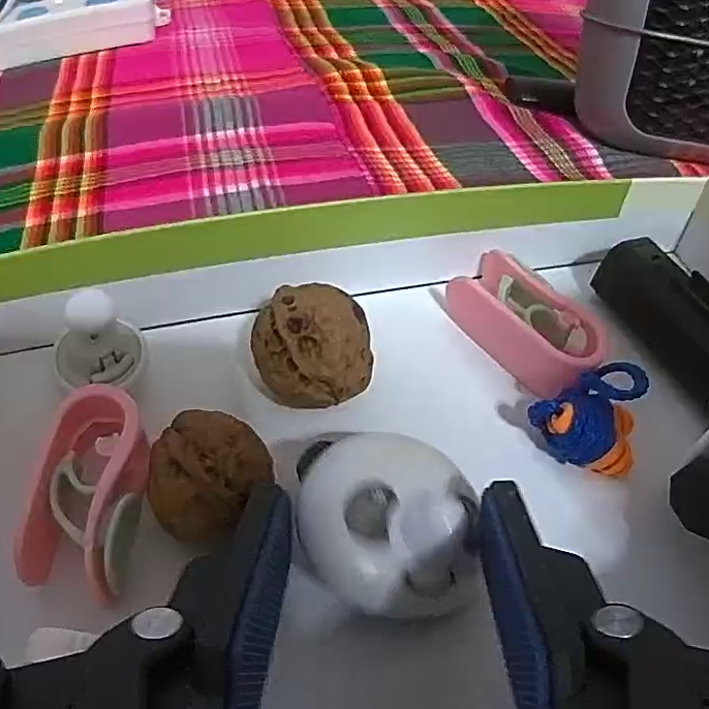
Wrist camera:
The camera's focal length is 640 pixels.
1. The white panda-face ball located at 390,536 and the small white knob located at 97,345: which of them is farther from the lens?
the small white knob
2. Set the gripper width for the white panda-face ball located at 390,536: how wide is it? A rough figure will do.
31 millimeters
